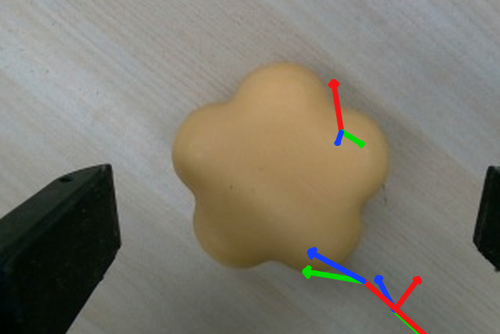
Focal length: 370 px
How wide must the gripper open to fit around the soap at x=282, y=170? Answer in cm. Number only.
6.2
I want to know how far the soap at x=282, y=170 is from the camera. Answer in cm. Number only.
10.6
